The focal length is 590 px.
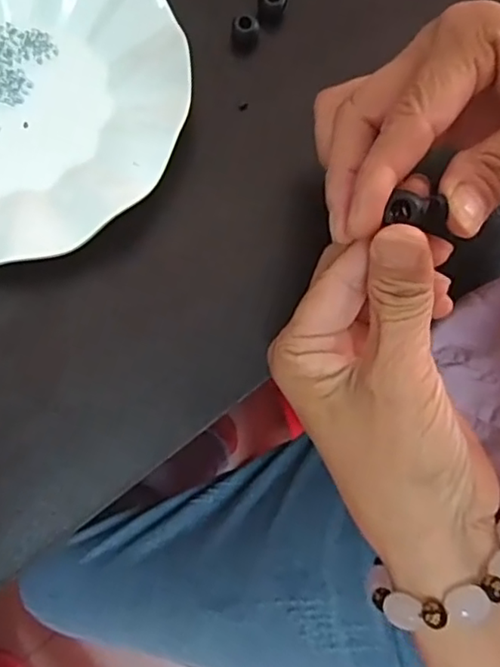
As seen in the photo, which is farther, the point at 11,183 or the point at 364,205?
the point at 11,183

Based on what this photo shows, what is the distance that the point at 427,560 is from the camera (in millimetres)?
221

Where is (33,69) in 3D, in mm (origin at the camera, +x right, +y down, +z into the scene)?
(-117, -143, 292)

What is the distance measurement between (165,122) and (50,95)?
0.232 feet

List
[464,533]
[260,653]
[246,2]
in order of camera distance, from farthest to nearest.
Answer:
[260,653]
[246,2]
[464,533]

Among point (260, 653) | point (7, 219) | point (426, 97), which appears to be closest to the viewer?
point (426, 97)

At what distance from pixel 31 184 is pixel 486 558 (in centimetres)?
24.6

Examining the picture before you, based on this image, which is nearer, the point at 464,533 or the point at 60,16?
the point at 464,533

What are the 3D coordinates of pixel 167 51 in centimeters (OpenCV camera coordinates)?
(-4.2, -14.4, 28.0)

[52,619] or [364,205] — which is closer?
[364,205]

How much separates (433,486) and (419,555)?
0.027 meters

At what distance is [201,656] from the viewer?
19.49 inches

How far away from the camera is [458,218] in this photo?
8.09 inches

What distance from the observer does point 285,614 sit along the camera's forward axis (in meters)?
0.456

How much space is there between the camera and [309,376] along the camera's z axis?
0.231m

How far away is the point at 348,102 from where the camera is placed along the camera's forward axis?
0.731ft

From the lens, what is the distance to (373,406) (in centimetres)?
20.6

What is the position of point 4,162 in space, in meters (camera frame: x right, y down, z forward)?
(-0.126, -0.089, 0.284)

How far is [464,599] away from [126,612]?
354mm

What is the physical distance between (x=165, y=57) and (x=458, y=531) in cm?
24.0

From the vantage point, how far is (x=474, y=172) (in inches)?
8.18

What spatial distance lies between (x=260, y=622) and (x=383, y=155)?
1.209ft

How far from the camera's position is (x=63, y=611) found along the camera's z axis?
508 millimetres
